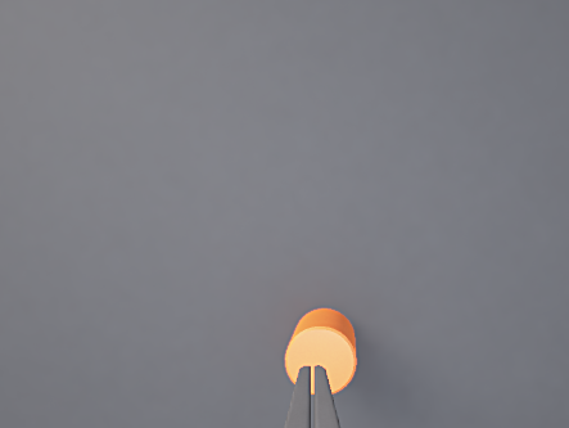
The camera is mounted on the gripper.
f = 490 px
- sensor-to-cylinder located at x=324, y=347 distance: 8.8 inches
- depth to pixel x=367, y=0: 10.4 inches
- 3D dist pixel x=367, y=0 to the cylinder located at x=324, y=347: 7.0 inches
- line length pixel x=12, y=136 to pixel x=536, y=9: 11.3 inches
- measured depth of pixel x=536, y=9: 10.0 inches
